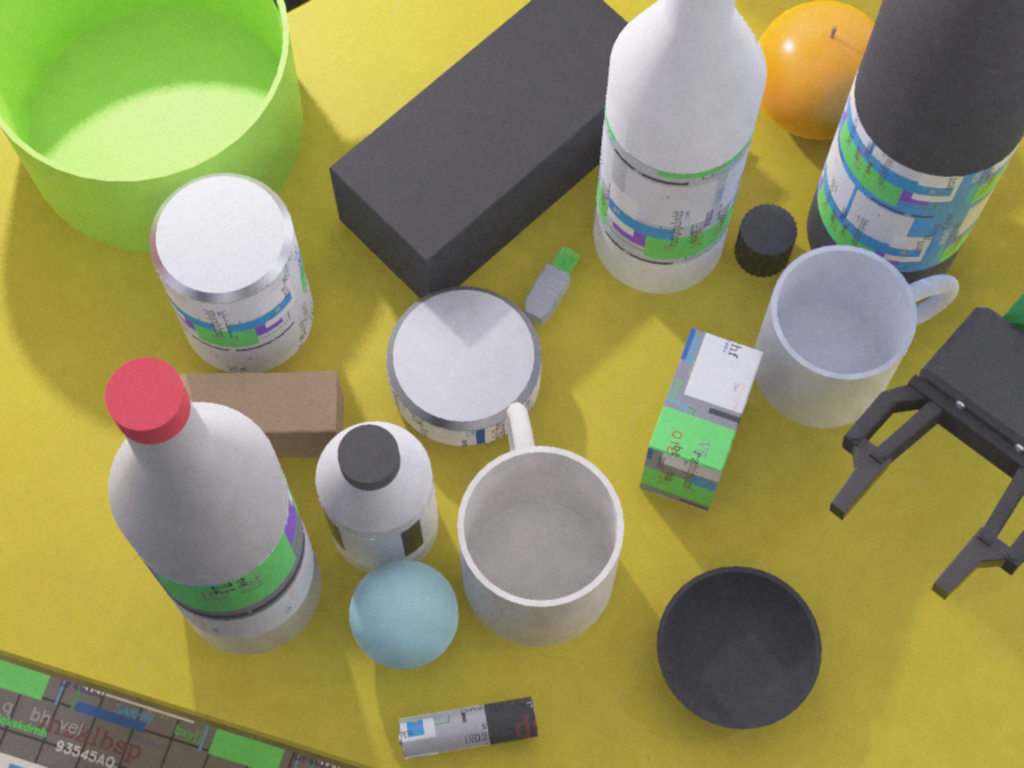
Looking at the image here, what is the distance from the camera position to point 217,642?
94.1 cm

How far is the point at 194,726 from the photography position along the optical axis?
5.215 ft

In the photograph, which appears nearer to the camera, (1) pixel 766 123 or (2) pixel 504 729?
(2) pixel 504 729

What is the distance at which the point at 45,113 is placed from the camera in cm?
106.8

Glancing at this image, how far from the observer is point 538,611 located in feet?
2.900

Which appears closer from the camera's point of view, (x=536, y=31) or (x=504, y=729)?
(x=504, y=729)

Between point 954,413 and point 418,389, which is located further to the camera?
point 418,389

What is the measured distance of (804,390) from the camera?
96.0cm

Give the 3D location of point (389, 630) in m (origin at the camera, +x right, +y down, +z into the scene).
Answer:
(-0.062, 0.125, 0.910)

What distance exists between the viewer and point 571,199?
1053 millimetres

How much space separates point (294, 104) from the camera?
3.361 ft

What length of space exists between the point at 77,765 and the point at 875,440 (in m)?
0.874

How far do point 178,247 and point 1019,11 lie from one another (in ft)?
1.395

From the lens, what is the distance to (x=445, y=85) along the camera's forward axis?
1003 mm

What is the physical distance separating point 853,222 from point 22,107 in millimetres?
483

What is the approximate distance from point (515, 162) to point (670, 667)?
0.935 feet

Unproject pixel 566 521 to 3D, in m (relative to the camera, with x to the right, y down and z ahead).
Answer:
(0.030, 0.075, 0.980)

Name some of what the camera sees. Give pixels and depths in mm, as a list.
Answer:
- cap [765,240]: 1010 mm
- box [699,419]: 928 mm
